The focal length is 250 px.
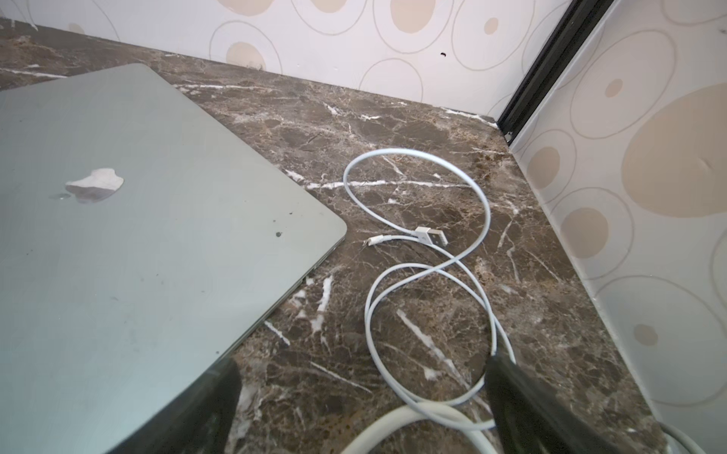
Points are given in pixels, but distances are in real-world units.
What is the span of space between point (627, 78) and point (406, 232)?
0.301 metres

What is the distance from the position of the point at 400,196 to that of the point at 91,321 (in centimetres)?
23.1

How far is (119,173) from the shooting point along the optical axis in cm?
19.2

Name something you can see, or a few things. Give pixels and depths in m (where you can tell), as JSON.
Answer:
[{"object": "loose USB cable", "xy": [431, 236]}, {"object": "silver laptop", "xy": [138, 215], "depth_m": 0.175}]

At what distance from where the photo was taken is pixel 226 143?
0.233 m

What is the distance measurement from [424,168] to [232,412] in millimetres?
260

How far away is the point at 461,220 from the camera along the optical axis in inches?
9.89

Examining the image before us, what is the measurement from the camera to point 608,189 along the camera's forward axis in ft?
0.937

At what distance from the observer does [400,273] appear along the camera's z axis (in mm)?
204

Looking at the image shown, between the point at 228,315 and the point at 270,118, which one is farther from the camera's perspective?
the point at 270,118

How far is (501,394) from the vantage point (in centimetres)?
8.6

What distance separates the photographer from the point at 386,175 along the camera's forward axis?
270mm

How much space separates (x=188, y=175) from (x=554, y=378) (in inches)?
12.05

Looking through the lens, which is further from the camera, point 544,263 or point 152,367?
point 544,263

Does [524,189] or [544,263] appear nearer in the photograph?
[544,263]

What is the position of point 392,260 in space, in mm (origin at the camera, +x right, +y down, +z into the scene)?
(25, 27, 209)

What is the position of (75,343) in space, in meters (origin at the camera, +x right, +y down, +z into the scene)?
(-0.145, 0.056, 0.129)

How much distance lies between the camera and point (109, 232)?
0.540ft
